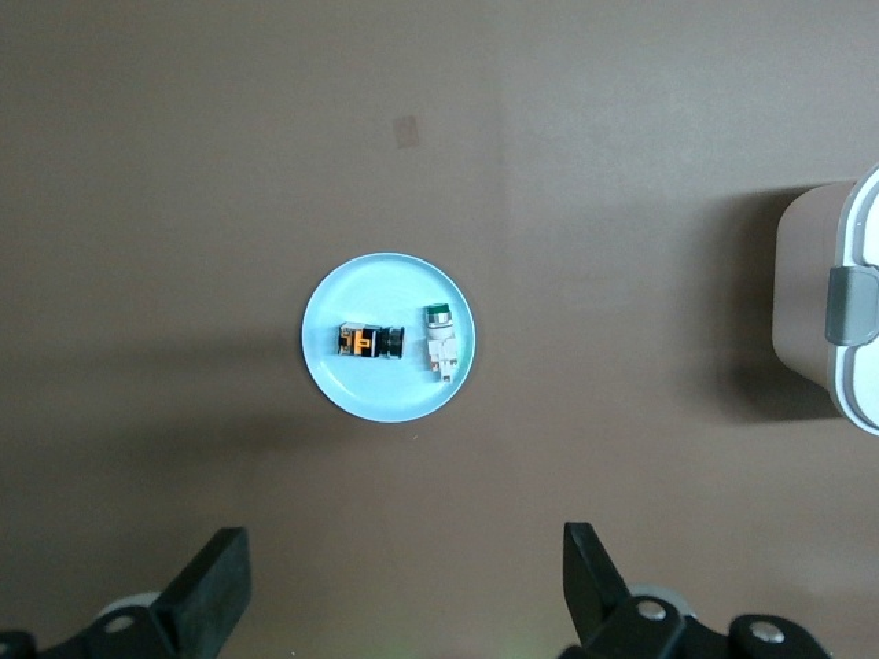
Operator: If this photo were printed and then turned round through a half circle, which side would the white box at 859,316 be on, left or right?
Robot: left
Operator: Which gripper side, right or left, should face the orange switch for a sideways push, as the camera sees it?
Robot: left
